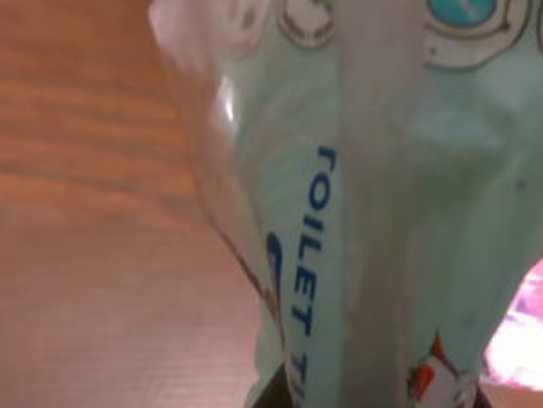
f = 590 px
How far is the point at column 49, row 201 from me, looking through this camera?
A. 9.6 inches
B. 1.7 inches
C. 3.0 inches
D. 5.4 inches
Answer: A
The point at column 46, row 186 is how far from the point at column 6, row 280?
A. 1.5 inches
B. 2.3 inches
Answer: A
For this image, determine the depth of the point at column 20, row 112.
A. 4.4 inches
B. 9.6 inches
Answer: B
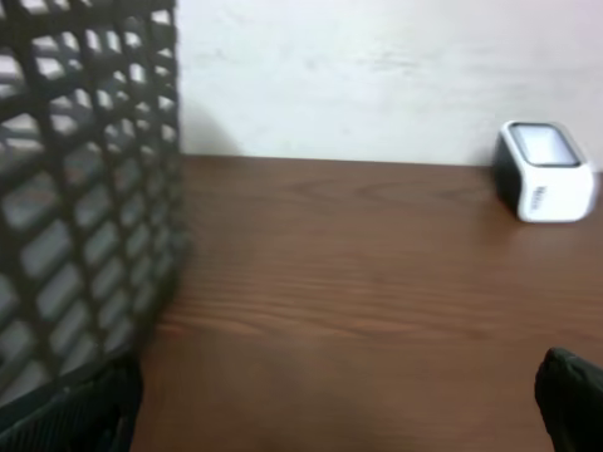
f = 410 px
How far is the point at column 106, row 246 from me, looking through this camera?
A. 14.9 inches
B. 9.2 inches
Answer: B
The point at column 501, row 412 is how far from the point at column 552, row 111?
A. 33.4 inches
B. 18.6 inches
C. 5.8 inches
D. 10.4 inches
Answer: B
For this image, determine the depth of the point at column 501, row 412.
A. 10.3 inches
B. 5.0 inches
Answer: A
